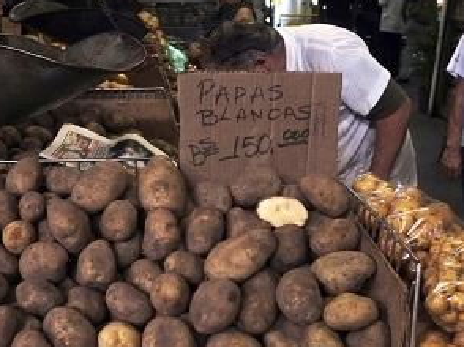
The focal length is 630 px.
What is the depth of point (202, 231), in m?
1.52
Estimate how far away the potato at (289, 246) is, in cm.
150.2
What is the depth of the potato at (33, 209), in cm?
158.0
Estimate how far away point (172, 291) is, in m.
1.40
